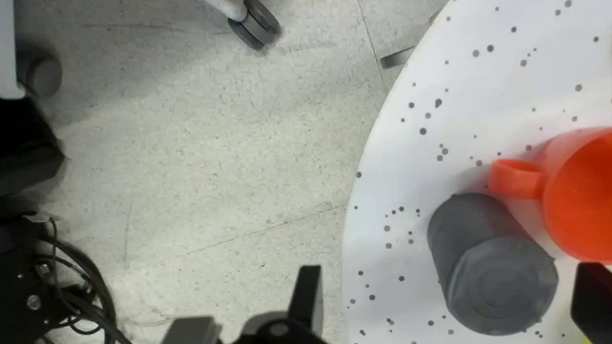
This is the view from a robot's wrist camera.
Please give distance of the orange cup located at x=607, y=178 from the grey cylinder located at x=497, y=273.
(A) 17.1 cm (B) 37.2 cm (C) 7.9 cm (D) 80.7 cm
(C) 7.9 cm
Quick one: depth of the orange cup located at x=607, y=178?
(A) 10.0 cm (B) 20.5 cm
(B) 20.5 cm
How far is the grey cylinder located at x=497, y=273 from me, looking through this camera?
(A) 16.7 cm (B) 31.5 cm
(A) 16.7 cm
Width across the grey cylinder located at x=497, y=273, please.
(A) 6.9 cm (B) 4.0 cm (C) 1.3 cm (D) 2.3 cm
(B) 4.0 cm
